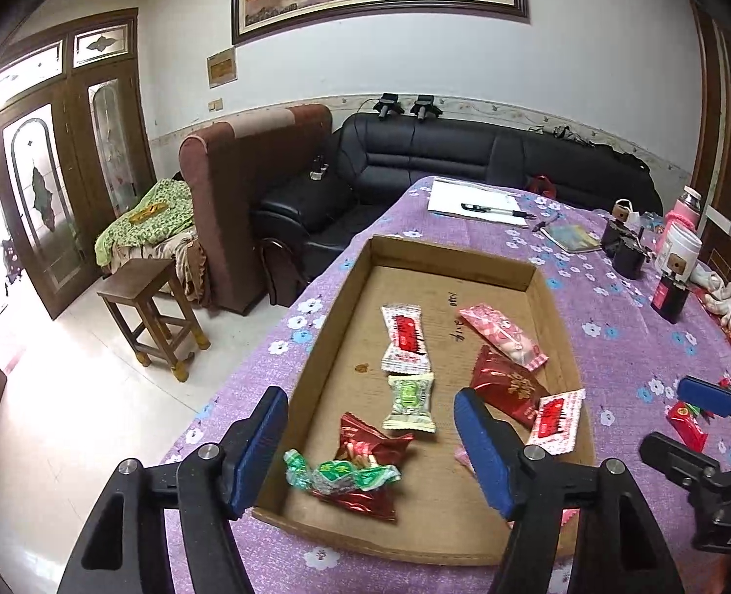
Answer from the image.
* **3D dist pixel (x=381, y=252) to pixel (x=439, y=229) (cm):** 15
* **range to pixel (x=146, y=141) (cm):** 212
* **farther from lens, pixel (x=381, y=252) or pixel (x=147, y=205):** pixel (x=147, y=205)
